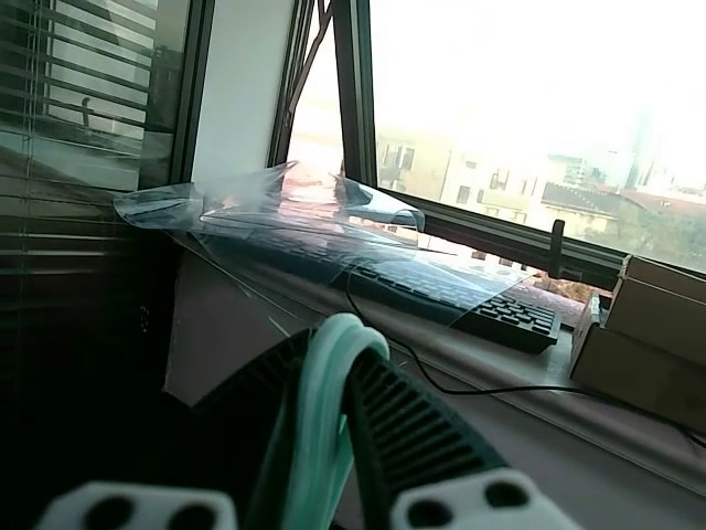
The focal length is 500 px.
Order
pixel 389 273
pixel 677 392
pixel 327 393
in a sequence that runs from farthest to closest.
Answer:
pixel 389 273, pixel 677 392, pixel 327 393

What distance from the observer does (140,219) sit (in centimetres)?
55.3

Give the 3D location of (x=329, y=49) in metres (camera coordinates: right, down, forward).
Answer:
(-0.032, -0.321, 0.768)

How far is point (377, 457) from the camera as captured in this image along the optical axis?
91mm

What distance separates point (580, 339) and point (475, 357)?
8.7 cm

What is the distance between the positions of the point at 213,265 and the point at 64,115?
0.23 m

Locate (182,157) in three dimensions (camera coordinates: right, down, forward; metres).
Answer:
(-0.220, -0.134, 0.660)

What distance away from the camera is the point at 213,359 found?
691 millimetres

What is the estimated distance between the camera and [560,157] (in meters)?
0.68

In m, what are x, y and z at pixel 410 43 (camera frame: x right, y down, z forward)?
(0.091, -0.323, 0.752)

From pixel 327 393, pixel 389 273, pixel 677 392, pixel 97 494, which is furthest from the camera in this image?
pixel 389 273

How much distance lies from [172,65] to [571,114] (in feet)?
1.69

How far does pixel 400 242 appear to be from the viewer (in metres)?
0.68

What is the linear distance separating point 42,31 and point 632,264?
2.046ft

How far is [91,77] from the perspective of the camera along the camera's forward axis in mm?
556

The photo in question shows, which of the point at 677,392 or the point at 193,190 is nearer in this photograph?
the point at 677,392

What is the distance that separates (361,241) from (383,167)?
0.24m

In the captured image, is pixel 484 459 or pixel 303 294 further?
pixel 303 294

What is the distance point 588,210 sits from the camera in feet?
2.23

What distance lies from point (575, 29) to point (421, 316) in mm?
427

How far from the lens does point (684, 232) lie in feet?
2.06

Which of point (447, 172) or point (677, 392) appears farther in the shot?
point (447, 172)

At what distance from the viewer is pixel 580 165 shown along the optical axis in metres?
0.67
